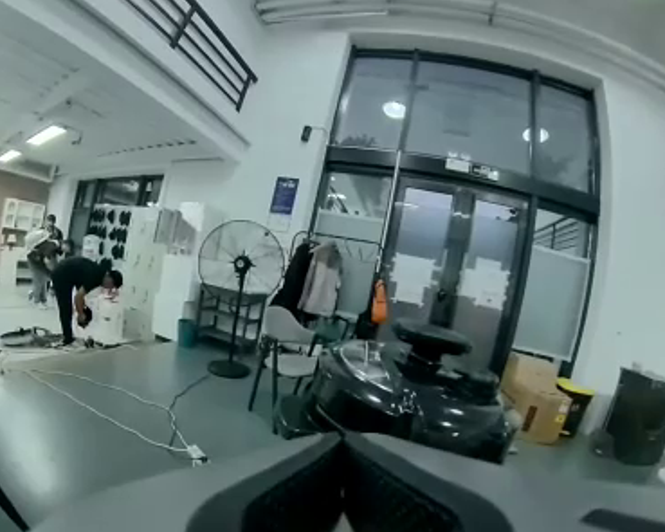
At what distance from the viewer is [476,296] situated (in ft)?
9.542

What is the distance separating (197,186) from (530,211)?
430.2 centimetres

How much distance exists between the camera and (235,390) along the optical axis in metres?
2.039

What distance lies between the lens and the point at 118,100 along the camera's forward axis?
2.384 metres

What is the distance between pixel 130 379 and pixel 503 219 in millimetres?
4078

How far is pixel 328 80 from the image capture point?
10.782ft

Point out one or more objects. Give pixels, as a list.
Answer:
- cooker (417, 392)

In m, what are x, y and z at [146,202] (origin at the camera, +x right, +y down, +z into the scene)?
(-3.107, -1.133, 4.112)

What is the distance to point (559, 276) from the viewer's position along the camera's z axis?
271.8cm

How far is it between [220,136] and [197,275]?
1.643m

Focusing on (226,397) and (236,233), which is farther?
(236,233)

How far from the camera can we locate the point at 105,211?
4.344 m

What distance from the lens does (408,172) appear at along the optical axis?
321.8cm

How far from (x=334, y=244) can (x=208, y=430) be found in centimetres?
214.9

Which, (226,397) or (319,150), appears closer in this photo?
(226,397)

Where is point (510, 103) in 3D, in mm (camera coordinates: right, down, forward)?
(2351, -2256, 3060)

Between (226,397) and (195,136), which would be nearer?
(226,397)

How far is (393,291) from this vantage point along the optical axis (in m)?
3.154
